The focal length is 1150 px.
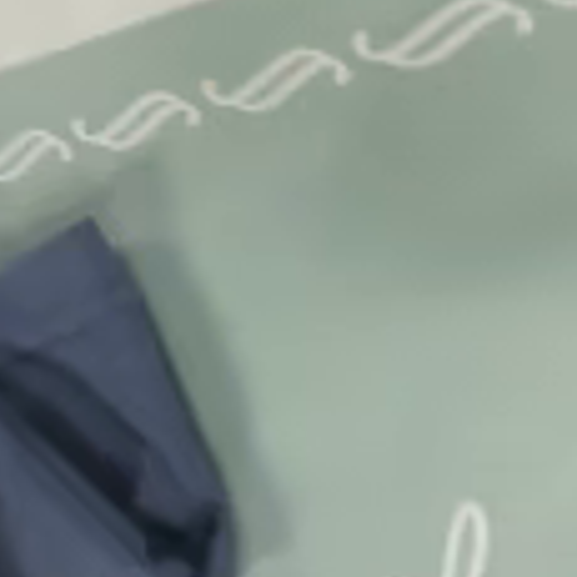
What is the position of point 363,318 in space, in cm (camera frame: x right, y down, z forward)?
(1.6, 0.6, 23.9)

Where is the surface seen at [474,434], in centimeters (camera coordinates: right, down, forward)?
(3.8, 3.0, 23.4)

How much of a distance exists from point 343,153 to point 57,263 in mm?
77

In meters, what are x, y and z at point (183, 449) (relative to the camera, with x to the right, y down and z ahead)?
(-0.025, 0.037, 0.266)

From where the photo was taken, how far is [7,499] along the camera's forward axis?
0.281 m

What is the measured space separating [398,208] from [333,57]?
0.032m

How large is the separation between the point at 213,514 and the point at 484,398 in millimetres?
74

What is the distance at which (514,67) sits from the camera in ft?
0.690

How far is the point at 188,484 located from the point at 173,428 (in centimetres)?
1.4

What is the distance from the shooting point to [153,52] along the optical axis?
24.8cm

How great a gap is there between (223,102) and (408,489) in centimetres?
9.0

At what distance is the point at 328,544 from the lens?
0.260 metres

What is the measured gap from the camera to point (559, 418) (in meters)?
0.224

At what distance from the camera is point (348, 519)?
0.255m

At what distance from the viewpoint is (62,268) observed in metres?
0.268

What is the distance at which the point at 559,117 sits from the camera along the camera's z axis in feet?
0.686

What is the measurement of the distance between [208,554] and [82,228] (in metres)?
0.081

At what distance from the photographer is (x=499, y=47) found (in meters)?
0.211
